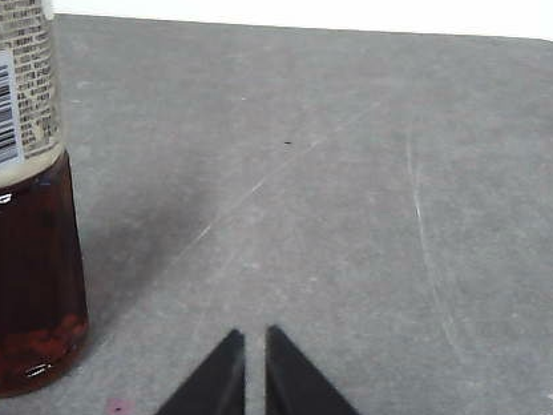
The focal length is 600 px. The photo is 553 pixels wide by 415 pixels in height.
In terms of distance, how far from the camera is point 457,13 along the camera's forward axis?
2.272 feet

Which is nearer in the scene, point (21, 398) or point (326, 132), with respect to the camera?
point (21, 398)

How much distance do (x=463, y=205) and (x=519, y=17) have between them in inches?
15.56

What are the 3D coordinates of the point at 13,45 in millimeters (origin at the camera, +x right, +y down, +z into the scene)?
(-78, -48, 176)

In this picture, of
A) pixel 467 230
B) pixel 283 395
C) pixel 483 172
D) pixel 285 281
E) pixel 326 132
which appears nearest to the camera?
pixel 283 395

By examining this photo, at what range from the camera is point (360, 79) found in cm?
57.9

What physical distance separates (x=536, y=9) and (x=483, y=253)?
1.480ft

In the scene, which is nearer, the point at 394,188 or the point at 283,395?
the point at 283,395

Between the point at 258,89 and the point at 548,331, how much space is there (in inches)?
12.66

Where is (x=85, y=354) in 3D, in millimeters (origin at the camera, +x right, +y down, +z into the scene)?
(-86, 66, 267)

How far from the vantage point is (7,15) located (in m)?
0.171

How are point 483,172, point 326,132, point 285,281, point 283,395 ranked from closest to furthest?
1. point 283,395
2. point 285,281
3. point 483,172
4. point 326,132

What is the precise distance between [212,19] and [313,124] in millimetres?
267

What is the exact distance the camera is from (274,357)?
10.6 centimetres

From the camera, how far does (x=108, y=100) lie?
48.7 cm

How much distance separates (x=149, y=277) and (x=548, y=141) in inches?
13.93

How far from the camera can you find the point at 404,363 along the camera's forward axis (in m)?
0.282

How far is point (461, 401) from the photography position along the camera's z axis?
26.7 centimetres

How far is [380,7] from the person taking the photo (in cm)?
68.5

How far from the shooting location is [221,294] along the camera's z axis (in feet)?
1.011

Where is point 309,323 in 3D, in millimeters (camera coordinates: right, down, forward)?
(16, 58, 297)

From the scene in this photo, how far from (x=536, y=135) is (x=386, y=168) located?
6.12 inches

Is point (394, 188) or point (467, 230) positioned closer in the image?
point (467, 230)
